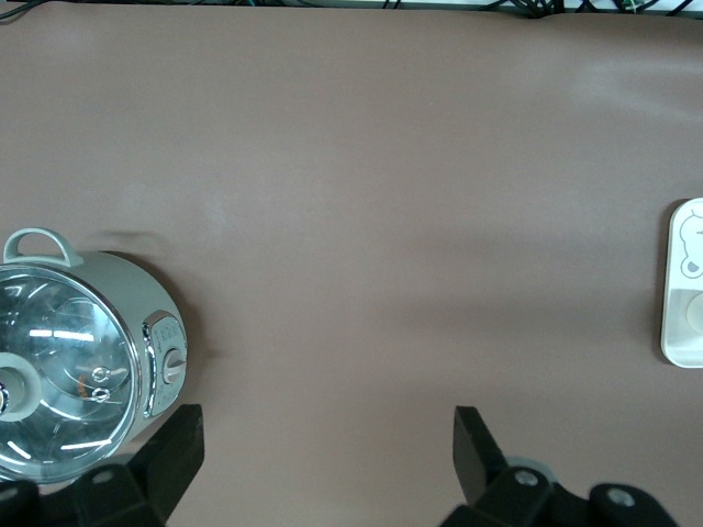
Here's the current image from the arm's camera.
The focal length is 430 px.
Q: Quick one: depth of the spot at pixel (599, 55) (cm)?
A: 52.8
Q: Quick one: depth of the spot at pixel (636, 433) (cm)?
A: 57.4
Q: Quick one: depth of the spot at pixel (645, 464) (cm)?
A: 57.7
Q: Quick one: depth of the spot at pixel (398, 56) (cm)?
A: 53.4
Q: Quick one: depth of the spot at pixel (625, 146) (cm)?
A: 53.8
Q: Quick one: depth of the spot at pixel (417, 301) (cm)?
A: 56.3
